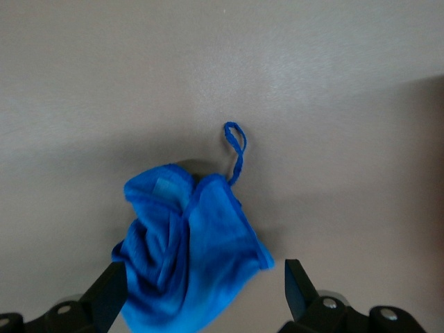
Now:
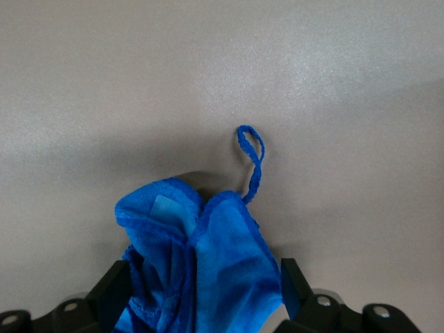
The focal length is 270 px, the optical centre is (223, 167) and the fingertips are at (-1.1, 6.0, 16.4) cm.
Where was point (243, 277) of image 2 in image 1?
[228, 246]
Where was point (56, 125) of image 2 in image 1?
[73, 119]
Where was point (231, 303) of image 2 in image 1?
[217, 266]
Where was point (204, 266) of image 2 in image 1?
[195, 233]
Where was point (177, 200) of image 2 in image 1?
[174, 182]
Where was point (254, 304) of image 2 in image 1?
[236, 269]
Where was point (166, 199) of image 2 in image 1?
[166, 181]
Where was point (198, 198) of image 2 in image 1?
[191, 180]
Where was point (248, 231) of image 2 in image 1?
[231, 208]
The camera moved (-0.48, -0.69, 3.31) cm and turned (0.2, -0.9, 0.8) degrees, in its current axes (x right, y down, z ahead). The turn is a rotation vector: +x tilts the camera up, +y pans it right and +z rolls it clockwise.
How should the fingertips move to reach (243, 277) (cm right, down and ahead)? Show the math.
Same point in image 1: (228, 246)
Lens distortion: small
With the camera's turn undone = (228, 246) rotated by (-0.2, 0.9, -0.8) degrees = (233, 247)
Parallax in y = 247 - 277 = -30 px
Pixels from centre = 247 - 167 = 80 px
Depth = (focal length * move down - pixels from centre * move ahead) / parallax = (270 * (-0.69) - 80 * 3.31) / (-30) = (-186.3 - 264.8) / (-30) = -451.1 / (-30) = 15.0 cm
Right of the camera = (x - centre x) * depth / focal length = (243 - 223) * 15.0 / 270 = 1.1 cm
Down from the camera = (y - centre y) * depth / focal length = (277 - 167) * 15.0 / 270 = 6.1 cm
From the fingertips = (right, down, depth) - fingertips = (1.1, 6.1, 15.0) - (-1.1, 6.0, 16.4) = (2.2, 0.1, -1.4) cm
Would the fingertips close on that exact spot? maybe
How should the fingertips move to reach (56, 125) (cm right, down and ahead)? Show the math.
Same point in image 1: (73, 119)
Lens distortion: small
With the camera's turn undone = (73, 119) rotated by (-0.2, 0.9, -0.8) degrees = (78, 122)
Parallax in x = 78 - 56 = 22 px
Pixels from centre = 78 - 223 = -145 px
Depth = (focal length * move right - pixels from centre * move ahead) / parallax = (270 * (-0.48) - (-145) * 3.31) / 22 = (-129.6 - (-479.95)) / 22 = 350.35 / 22 = 15.9 cm
Right of the camera ~ -10.0 cm
Down from the camera ~ -2.5 cm
From the fingertips = (right, down, depth) - fingertips = (-10.0, -2.5, 15.9) - (-1.1, 6.0, 16.4) = (-8.9, -8.5, -0.5) cm
Would the fingertips close on that exact spot? no
